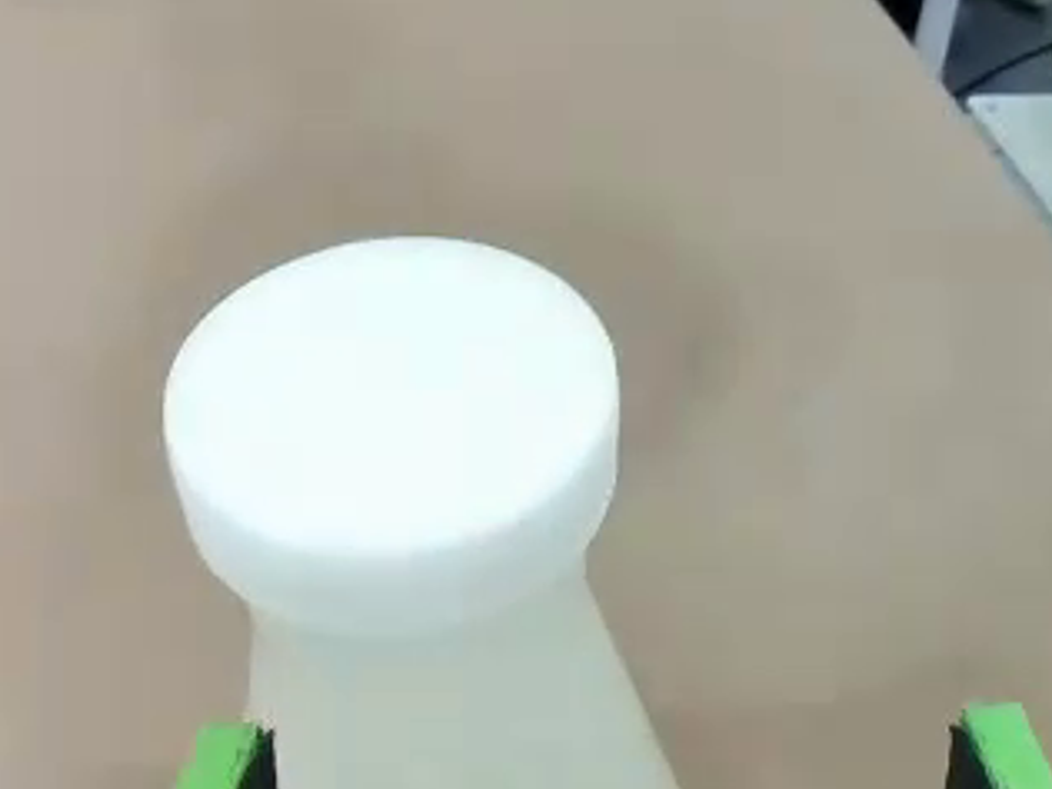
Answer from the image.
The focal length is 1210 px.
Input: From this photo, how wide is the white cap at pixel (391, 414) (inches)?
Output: roughly 1.9in
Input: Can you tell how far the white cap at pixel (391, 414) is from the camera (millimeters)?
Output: Around 124mm.
